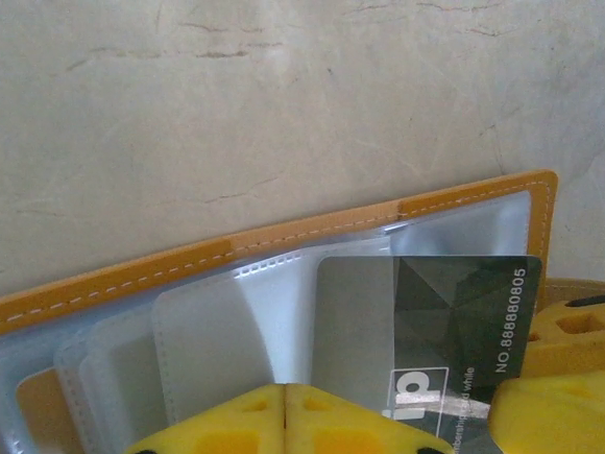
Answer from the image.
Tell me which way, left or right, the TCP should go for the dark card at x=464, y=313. right
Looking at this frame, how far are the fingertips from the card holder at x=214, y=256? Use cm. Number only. 3.8
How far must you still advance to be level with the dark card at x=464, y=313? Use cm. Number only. 0.8
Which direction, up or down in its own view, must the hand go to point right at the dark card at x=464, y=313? up
